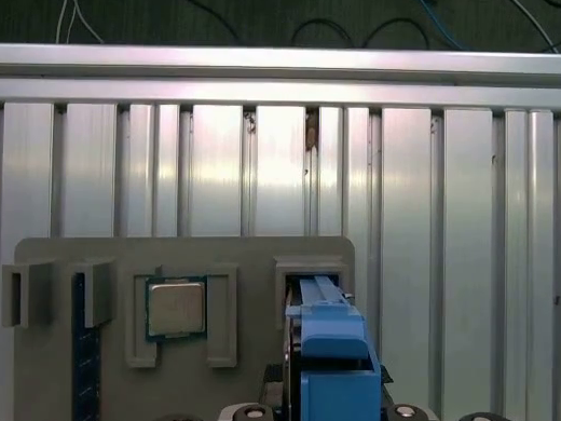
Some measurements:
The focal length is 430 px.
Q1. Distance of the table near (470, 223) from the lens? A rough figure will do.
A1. 11 in

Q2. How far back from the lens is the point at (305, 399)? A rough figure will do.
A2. 4 in

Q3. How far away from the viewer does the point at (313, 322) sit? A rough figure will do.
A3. 5 in

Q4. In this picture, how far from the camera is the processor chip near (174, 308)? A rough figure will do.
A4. 10 in

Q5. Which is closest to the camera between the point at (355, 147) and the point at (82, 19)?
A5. the point at (355, 147)

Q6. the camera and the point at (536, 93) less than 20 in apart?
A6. yes

